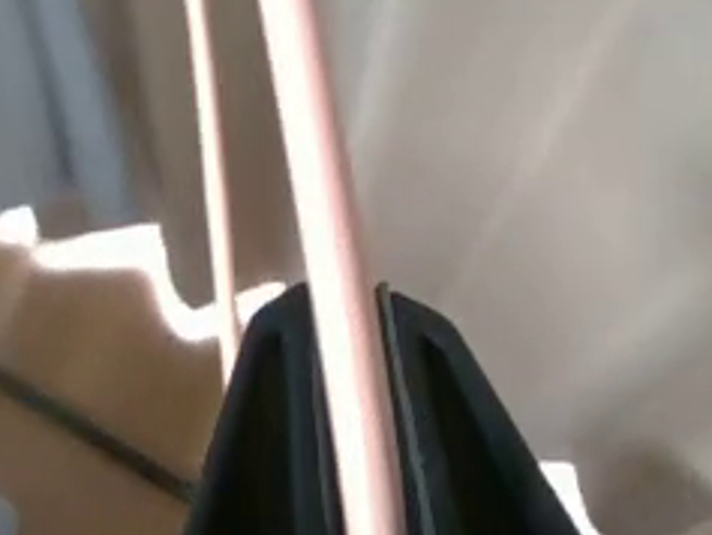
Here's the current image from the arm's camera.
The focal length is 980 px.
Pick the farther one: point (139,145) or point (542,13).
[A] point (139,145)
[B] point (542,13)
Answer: [A]
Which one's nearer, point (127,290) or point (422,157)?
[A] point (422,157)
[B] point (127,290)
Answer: [A]
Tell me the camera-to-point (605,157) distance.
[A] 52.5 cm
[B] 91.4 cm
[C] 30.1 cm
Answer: [A]
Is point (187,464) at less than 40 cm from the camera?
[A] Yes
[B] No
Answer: [B]
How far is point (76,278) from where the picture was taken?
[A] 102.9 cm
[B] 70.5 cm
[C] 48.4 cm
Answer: [A]
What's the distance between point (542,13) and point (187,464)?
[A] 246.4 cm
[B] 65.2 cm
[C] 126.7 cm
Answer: [B]
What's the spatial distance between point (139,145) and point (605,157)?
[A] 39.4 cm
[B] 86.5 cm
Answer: [A]
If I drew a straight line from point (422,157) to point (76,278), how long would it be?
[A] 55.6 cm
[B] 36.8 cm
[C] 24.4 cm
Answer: [A]
